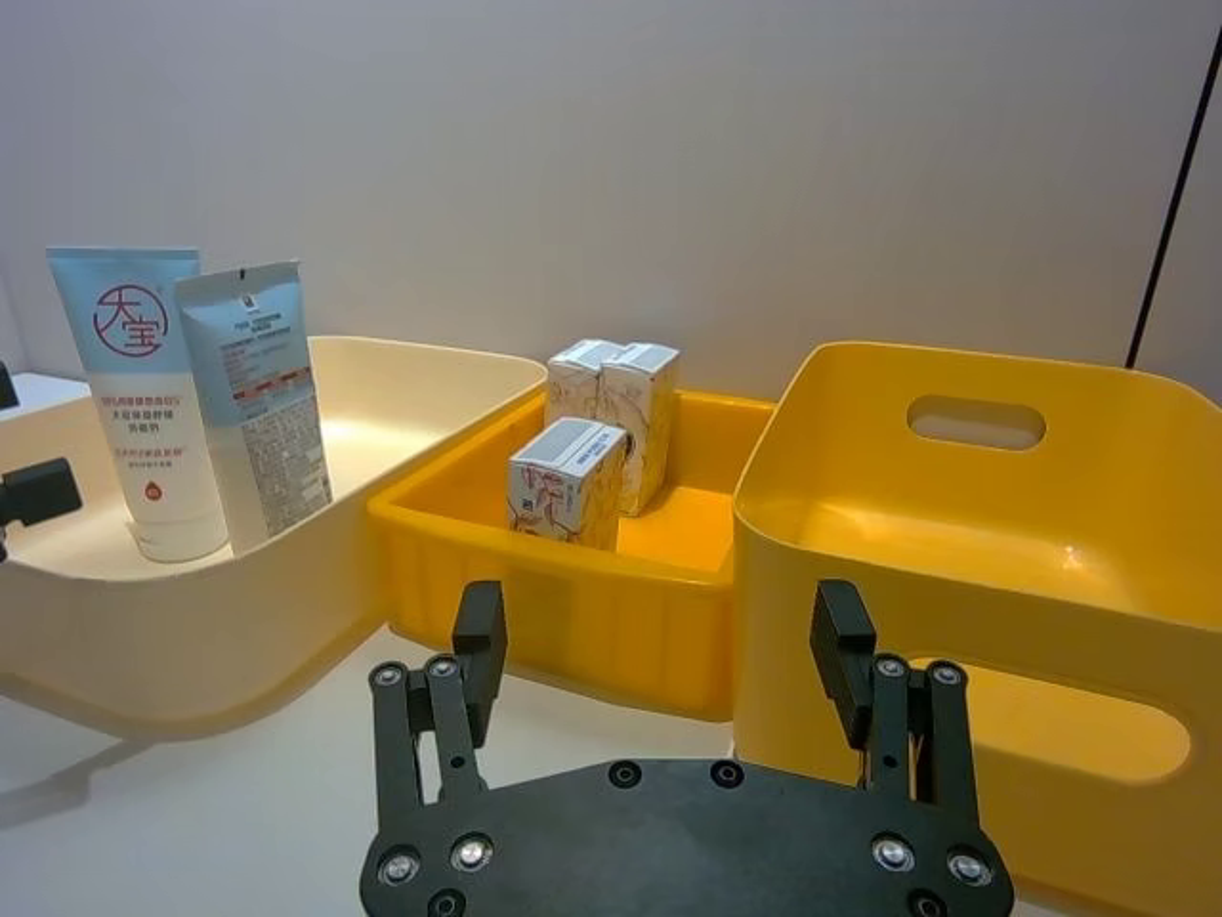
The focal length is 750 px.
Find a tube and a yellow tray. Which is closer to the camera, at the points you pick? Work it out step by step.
Tube: at (117, 291), depth ≈ 39.5 cm
Yellow tray: at (625, 625), depth ≈ 32.2 cm
Comparison: 32.2 < 39.5
Closer: yellow tray
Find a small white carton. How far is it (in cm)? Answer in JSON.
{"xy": [566, 476], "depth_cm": 31.5}
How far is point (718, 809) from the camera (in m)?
0.116
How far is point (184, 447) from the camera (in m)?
0.417
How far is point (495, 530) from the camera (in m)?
0.333
